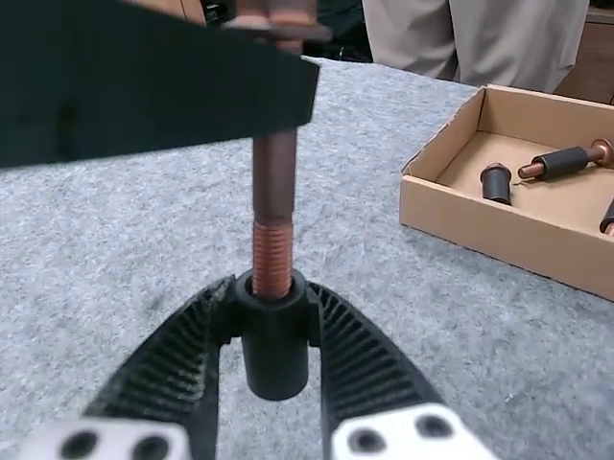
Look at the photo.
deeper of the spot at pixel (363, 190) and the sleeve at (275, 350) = spot at pixel (363, 190)
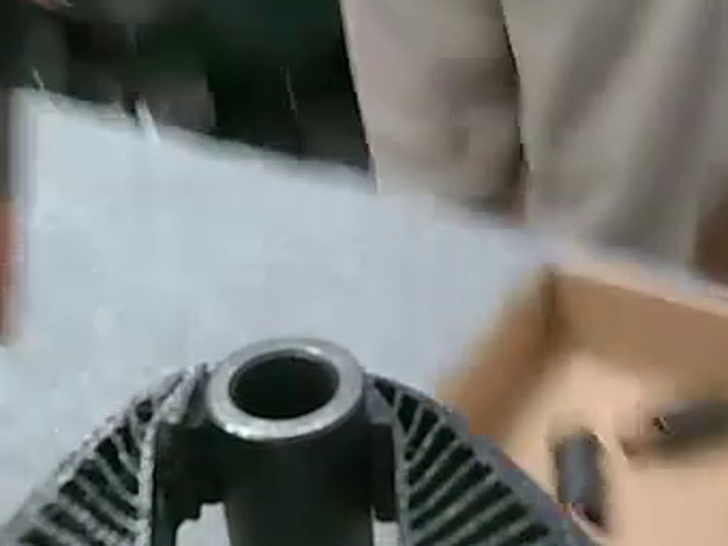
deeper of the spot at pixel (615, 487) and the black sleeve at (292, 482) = spot at pixel (615, 487)
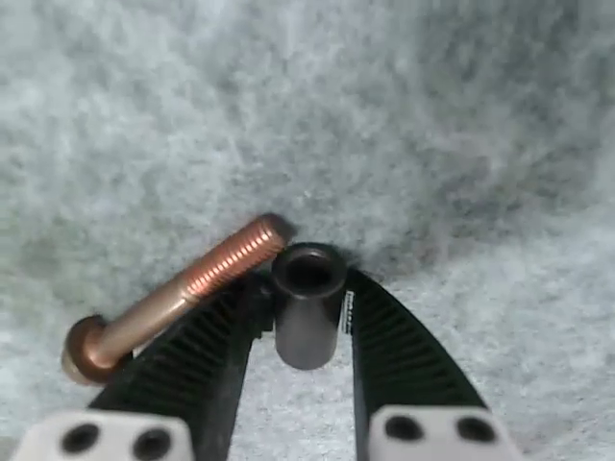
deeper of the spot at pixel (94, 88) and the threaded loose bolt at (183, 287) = threaded loose bolt at (183, 287)
